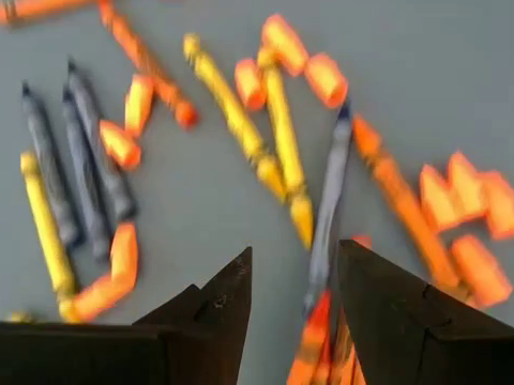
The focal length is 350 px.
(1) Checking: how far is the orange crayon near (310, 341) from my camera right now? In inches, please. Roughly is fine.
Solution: 5
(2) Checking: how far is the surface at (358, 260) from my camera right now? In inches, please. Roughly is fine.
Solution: 4
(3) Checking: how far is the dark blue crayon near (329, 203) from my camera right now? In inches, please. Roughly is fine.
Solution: 6
